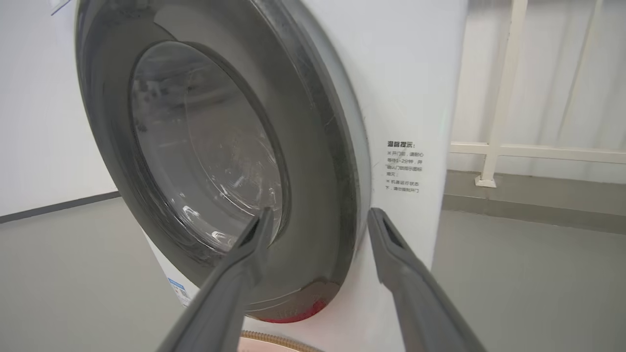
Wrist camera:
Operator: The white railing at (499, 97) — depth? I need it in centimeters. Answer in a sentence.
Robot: Measured from the camera, the white railing at (499, 97) is 82.8 cm away.
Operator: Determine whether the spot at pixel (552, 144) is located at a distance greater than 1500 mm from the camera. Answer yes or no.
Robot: No.
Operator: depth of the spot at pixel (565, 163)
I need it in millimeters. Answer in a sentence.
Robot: The distance from the camera to the spot at pixel (565, 163) is 860 mm.
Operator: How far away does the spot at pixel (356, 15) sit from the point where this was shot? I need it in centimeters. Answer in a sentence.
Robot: In this image, the depth of the spot at pixel (356, 15) is roughly 17.4 cm.
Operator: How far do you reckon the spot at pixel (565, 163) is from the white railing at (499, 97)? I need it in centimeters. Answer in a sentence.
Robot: The vector from the spot at pixel (565, 163) to the white railing at (499, 97) has a length of 38.0 cm.
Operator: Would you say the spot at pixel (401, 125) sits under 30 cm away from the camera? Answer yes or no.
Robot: Yes.
